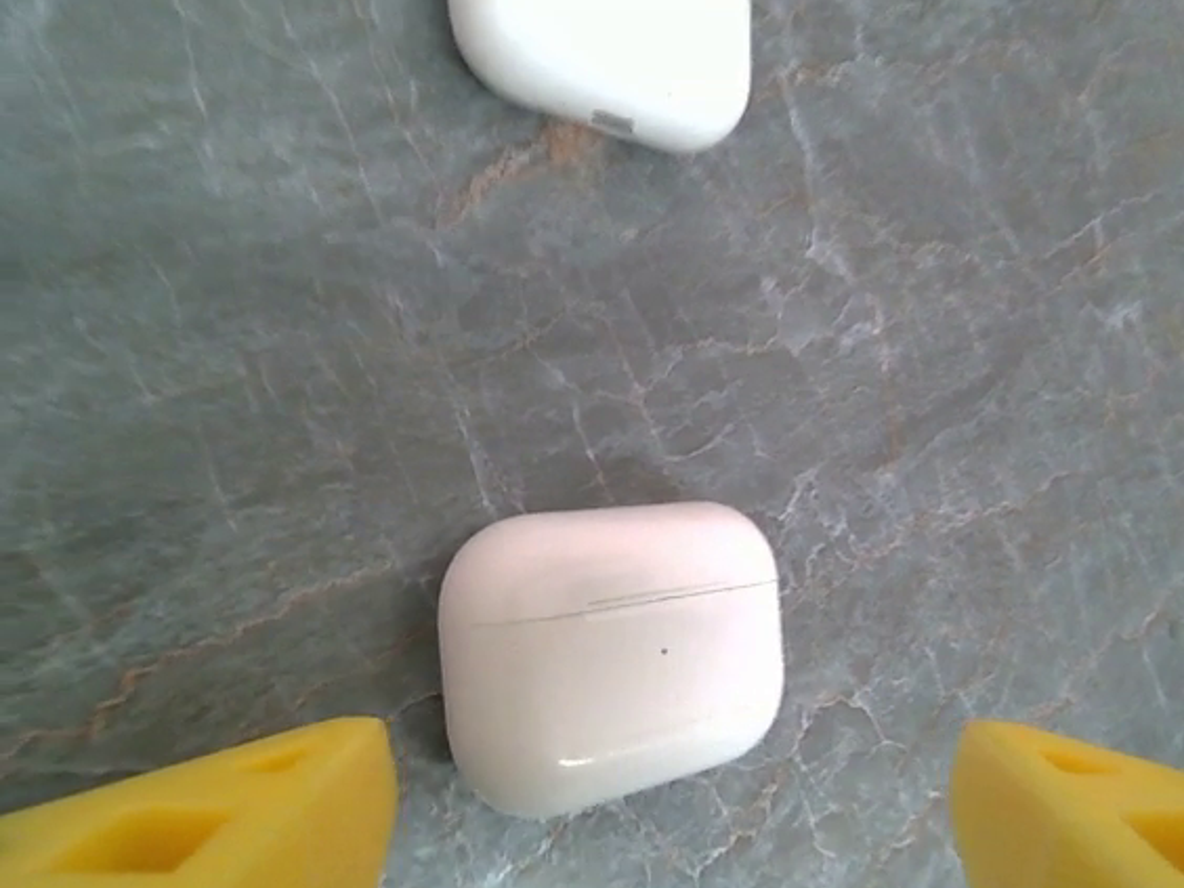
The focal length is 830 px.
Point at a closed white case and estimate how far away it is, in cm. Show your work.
Position in the image: (609, 653)
Edges: (599, 510), (624, 794)
Span in pixels = sqrt((624 - 599)^2 + (794 - 510)^2) = 285 px
Actual span: about 4.3 cm
Distance from the camera = focal length * actual span / span in pixels = 830 * 4.3 / 285 = 12.5 cm
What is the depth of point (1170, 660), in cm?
25.8
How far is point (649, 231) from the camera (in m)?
0.16
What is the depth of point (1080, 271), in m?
0.26
